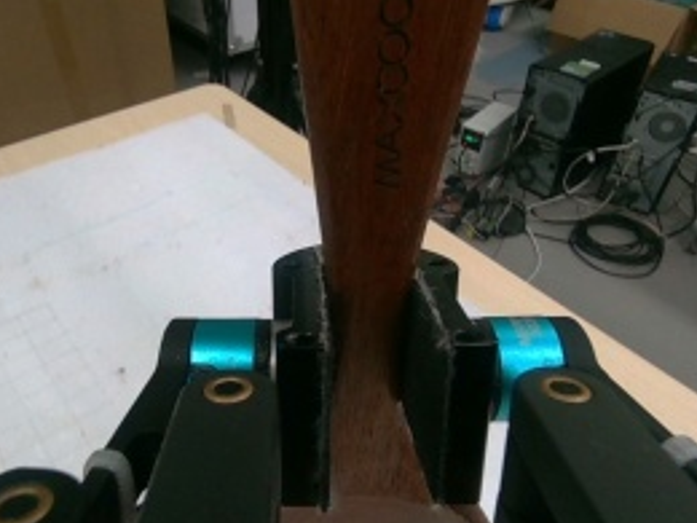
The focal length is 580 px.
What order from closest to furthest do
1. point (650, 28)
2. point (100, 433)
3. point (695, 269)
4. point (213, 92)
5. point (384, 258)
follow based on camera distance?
point (384, 258) → point (100, 433) → point (213, 92) → point (695, 269) → point (650, 28)

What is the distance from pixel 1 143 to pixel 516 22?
233.0 centimetres

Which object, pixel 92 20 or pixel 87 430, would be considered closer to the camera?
pixel 87 430

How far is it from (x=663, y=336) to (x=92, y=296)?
127.0 cm

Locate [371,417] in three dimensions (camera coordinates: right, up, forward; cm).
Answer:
(0.4, -2.6, 9.9)

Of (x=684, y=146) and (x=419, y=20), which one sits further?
(x=684, y=146)

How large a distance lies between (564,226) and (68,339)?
145.5 cm

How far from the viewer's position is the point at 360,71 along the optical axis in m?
0.067

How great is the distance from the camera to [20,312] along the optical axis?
43.1 cm

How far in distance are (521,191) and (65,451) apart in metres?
1.586

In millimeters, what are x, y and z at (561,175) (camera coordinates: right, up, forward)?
(587, 238, 1680)

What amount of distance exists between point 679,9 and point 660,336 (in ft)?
4.496

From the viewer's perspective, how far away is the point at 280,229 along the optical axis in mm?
527

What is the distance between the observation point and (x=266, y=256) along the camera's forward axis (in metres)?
0.498

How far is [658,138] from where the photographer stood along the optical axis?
5.112ft

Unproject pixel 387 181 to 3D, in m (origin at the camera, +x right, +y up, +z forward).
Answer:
(0.005, 0.010, 0.076)

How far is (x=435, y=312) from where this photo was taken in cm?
8.2

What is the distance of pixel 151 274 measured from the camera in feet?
1.549

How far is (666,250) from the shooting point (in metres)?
1.572

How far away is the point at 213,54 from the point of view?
153.4 centimetres

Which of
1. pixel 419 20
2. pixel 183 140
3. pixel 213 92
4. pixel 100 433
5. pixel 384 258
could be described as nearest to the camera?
pixel 419 20

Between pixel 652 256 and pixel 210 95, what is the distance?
124.5cm

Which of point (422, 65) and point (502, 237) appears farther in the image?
point (502, 237)
